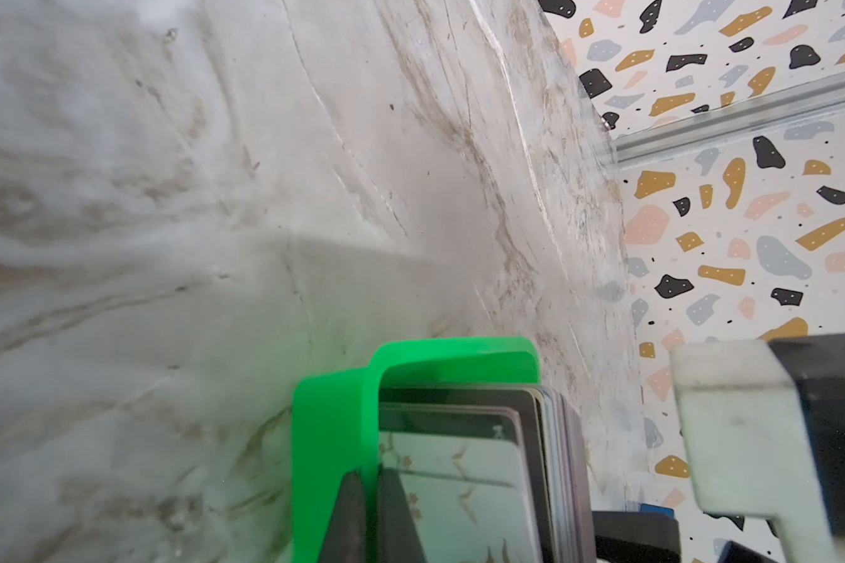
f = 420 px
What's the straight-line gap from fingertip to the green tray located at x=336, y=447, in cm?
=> 1.5
